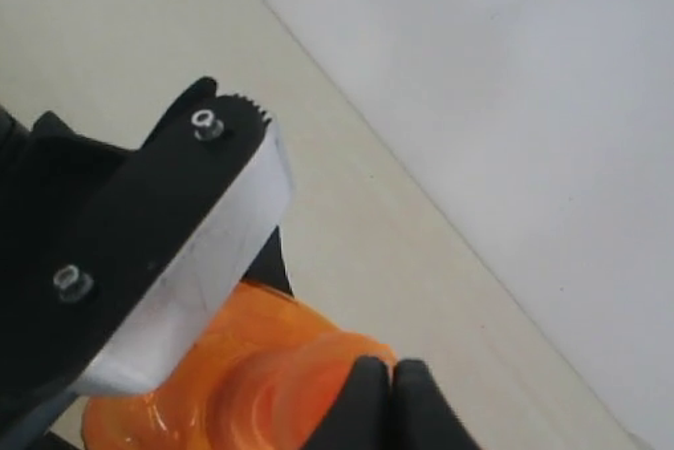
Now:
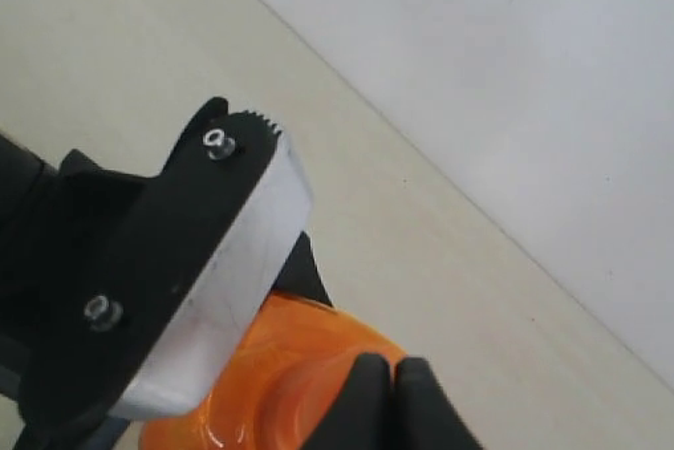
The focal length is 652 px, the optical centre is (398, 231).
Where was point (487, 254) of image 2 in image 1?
[447, 260]
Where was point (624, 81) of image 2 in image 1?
[597, 108]
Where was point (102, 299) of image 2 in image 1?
[73, 269]
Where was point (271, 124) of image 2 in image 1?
[261, 110]
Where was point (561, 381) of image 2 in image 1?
[505, 392]
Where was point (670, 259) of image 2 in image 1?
[621, 284]
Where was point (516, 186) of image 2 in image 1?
[482, 197]
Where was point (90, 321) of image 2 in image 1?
[58, 291]
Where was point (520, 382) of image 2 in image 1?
[466, 390]
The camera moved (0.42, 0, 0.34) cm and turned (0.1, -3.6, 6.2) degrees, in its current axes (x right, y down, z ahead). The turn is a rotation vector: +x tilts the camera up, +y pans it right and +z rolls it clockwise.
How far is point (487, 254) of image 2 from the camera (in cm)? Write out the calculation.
Match in image 1: (447, 260)
Lens distortion: small
Without the rotation = (447, 260) rotated by (-0.1, 3.6, -6.2) degrees = (491, 254)
Parallax in x = 491 − 487 = 4 px, too small to triangulate
Estimated depth ≈ 55.7 cm
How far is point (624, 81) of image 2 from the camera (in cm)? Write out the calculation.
Match in image 1: (597, 108)
Lens distortion: small
Without the rotation = (597, 108) rotated by (-0.1, 3.6, -6.2) degrees = (628, 83)
Parallax in x = 628 − 624 = 4 px, too small to triangulate
Estimated depth ≈ 43.0 cm
